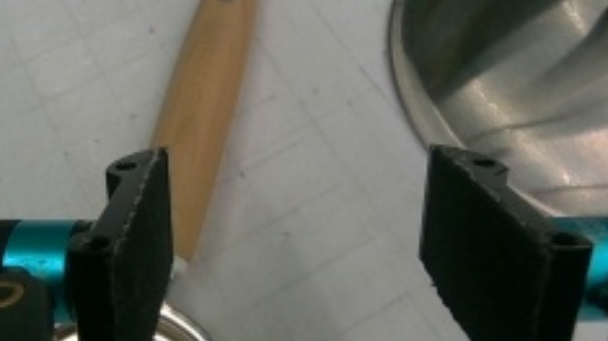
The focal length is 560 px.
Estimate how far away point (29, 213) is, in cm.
18.1
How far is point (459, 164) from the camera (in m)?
0.09
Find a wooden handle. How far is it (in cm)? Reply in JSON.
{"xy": [205, 86], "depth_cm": 17.7}
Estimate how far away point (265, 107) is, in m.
0.19
